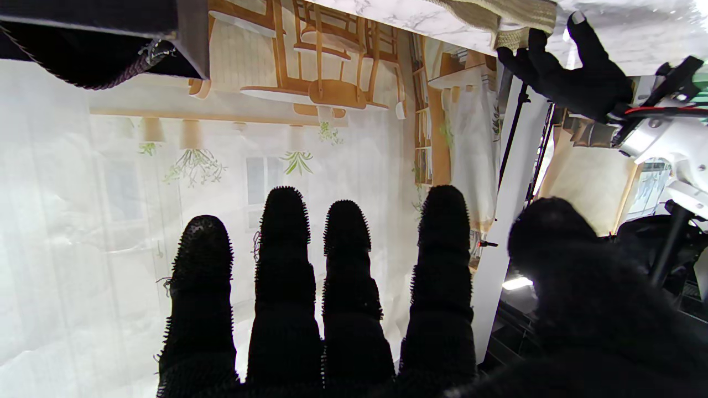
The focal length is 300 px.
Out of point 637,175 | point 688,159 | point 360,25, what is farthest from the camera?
point 637,175

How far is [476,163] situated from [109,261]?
1267mm

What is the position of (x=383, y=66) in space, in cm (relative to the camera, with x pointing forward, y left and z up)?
(80.0, -9.8, 36.2)

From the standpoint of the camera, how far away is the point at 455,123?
1189mm

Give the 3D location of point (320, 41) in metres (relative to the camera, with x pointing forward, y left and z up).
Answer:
(0.653, 0.057, 0.349)

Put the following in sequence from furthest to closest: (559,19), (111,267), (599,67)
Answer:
(111,267), (559,19), (599,67)

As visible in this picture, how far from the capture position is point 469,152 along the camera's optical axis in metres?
1.259

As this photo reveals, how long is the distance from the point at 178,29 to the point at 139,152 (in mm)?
473

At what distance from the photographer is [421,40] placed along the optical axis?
0.935 metres

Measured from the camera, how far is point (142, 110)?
0.475m

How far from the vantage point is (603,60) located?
1.212 feet

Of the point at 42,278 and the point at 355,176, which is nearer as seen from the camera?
the point at 42,278

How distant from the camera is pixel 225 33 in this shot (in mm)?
534

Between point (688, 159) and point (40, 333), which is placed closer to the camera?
point (688, 159)

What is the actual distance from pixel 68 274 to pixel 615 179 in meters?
3.901

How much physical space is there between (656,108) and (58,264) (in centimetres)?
80.4

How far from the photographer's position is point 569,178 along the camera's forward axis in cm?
238.8

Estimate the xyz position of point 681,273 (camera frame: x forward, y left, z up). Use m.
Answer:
(0.824, -0.936, -0.197)

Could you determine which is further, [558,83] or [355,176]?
[355,176]

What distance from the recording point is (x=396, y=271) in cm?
98.1

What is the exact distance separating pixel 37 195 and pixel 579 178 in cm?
314.4

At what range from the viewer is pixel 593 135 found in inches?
92.10

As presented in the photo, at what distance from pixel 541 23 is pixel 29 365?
2.808 feet
